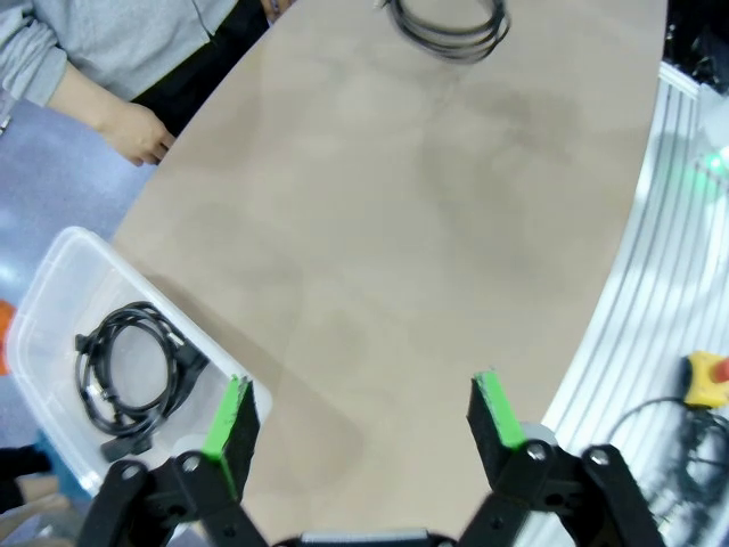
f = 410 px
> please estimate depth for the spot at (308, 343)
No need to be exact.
Around 18 inches
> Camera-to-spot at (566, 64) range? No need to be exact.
Around 20 inches
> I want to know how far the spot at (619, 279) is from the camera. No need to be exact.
Around 22 inches
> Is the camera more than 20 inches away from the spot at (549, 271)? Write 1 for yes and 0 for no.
0
